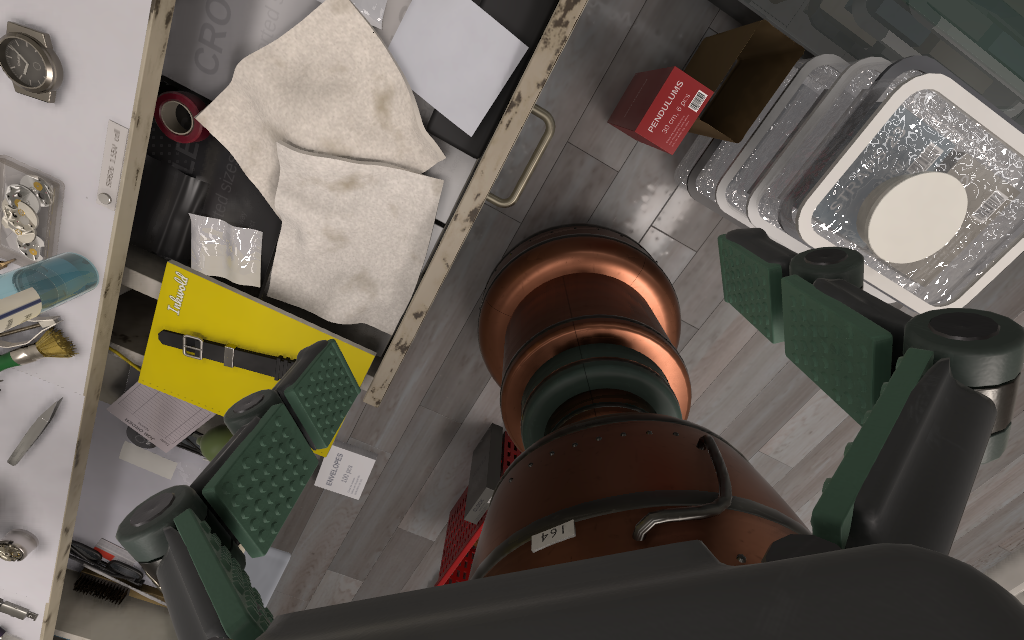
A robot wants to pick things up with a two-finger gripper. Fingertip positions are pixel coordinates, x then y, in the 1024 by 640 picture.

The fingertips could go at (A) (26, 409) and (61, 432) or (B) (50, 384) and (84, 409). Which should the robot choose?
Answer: A

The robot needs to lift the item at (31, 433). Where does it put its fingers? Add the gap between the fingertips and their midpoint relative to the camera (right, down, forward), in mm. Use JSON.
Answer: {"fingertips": [[15, 418], [55, 443]], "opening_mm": 41, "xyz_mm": [-482, 113, 478]}

